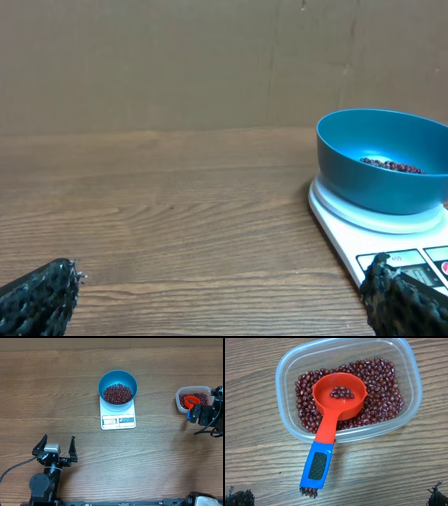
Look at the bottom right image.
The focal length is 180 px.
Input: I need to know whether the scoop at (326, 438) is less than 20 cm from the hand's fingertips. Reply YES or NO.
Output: YES
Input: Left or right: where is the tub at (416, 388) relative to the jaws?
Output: right
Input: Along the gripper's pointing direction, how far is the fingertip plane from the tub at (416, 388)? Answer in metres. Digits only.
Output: 0.126
